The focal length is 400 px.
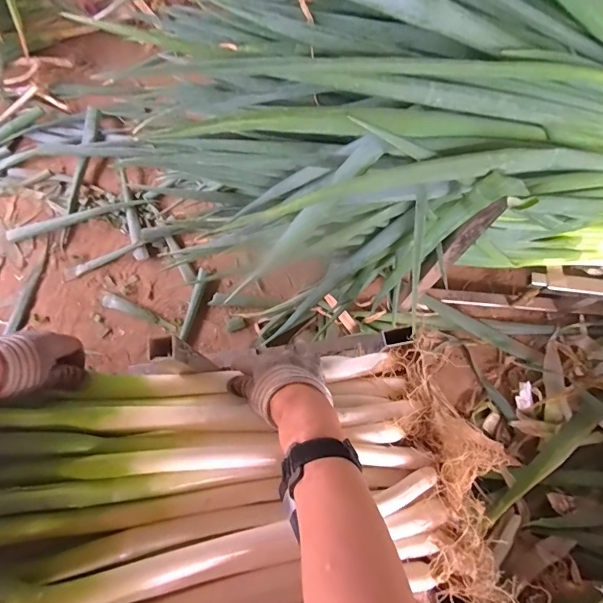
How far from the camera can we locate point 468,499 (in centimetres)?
40.4

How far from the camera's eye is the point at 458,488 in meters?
0.39

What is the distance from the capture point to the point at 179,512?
38.1cm

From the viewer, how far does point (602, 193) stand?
402 mm

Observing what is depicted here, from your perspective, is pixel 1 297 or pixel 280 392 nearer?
pixel 280 392

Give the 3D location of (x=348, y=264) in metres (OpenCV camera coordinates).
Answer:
(0.063, -0.050, 0.542)

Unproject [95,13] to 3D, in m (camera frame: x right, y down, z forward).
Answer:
(-0.497, -0.693, 0.975)

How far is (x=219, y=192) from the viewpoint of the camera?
0.57 meters

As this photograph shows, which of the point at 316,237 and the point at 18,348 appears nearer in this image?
the point at 18,348

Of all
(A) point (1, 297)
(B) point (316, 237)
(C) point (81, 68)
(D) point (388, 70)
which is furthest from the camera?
(C) point (81, 68)

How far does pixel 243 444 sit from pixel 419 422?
0.610 feet

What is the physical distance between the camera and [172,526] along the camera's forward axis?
1.236 ft

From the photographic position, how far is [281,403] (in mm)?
389

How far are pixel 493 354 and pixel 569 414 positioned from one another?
0.15 meters

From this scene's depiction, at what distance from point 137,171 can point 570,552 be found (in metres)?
1.07

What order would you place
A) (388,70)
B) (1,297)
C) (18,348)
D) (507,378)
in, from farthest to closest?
(1,297) → (507,378) → (18,348) → (388,70)

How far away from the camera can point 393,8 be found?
35.1 cm

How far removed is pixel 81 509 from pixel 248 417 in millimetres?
169

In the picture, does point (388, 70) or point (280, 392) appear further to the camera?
point (280, 392)

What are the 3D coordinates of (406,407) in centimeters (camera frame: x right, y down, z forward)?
(11.4, 11.5, 44.0)

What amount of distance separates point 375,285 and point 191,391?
0.44 m

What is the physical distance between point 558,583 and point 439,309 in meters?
0.45

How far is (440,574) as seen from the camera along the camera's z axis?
38.5cm
